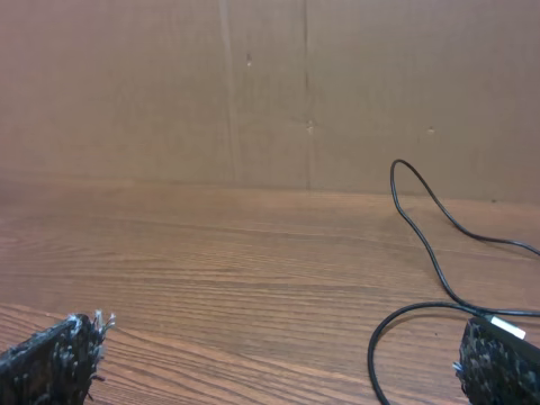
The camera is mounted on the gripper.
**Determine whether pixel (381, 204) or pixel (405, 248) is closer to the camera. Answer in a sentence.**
Between pixel (381, 204) and pixel (405, 248), the one that comes first in depth is pixel (405, 248).

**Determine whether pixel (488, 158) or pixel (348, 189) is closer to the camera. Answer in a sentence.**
Between pixel (488, 158) and pixel (348, 189), the one that comes first in depth is pixel (488, 158).

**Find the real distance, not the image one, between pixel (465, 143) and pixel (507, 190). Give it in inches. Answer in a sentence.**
Taking depth into account, pixel (465, 143) and pixel (507, 190) are 4in apart.

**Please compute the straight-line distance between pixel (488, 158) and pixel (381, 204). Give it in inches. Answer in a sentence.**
A straight line from pixel (488, 158) to pixel (381, 204) would be 7in long.

